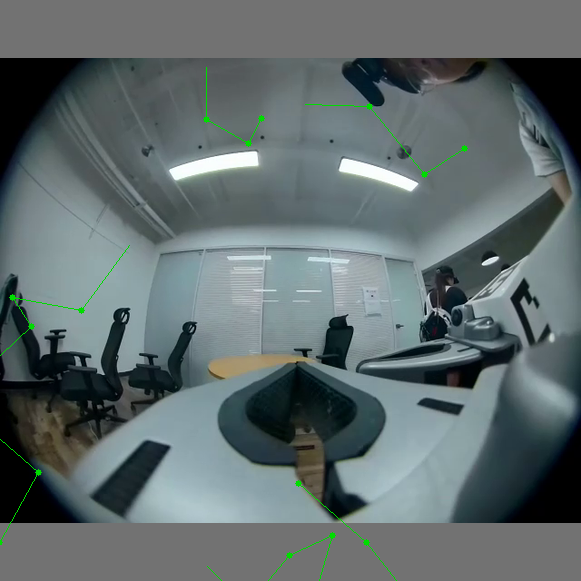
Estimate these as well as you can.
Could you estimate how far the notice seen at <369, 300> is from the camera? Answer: I'd say 7 ft.
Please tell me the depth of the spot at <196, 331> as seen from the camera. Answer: About 6 ft.
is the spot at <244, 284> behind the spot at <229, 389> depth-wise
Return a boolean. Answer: True
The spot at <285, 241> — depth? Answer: About 7 ft from the camera.
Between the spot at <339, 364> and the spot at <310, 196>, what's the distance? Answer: ~9 ft
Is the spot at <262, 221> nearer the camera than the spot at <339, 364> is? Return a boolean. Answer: False
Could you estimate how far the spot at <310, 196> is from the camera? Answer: The camera is 8 ft from the spot at <310, 196>.
